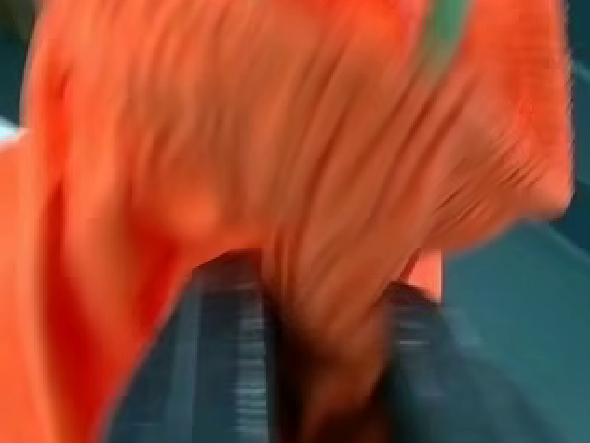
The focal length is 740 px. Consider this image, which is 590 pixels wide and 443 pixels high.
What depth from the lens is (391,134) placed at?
0.214 feet

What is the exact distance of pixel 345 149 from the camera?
0.066 m

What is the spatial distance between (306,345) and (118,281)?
34 millimetres

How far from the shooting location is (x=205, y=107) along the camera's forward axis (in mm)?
68

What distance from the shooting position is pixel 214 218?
7.7 cm

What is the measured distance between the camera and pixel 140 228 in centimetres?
9.0

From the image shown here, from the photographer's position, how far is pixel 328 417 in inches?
2.84

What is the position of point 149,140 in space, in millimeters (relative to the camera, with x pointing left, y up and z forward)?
(15, 8, 73)

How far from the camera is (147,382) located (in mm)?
64

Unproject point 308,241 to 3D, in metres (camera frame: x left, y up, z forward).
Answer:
(-0.001, -0.002, 0.070)

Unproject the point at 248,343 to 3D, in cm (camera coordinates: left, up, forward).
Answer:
(0.4, -1.1, 6.6)

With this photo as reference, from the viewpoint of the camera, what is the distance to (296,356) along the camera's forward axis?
0.074 metres

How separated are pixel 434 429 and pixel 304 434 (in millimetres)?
15

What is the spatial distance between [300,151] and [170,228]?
26 mm

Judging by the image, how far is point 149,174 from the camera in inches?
3.08
